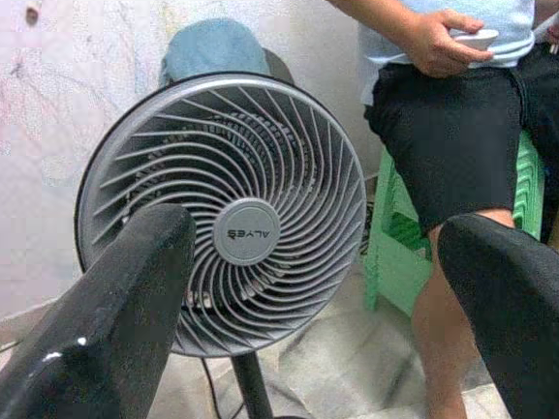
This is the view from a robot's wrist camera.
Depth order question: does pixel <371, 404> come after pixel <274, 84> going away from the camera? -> yes
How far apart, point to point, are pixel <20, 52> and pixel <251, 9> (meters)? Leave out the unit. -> 0.622
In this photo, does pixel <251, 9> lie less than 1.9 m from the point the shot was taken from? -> yes
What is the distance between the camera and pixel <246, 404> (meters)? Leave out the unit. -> 0.634
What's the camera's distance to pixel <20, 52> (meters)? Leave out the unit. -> 0.961
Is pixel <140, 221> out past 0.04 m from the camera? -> yes
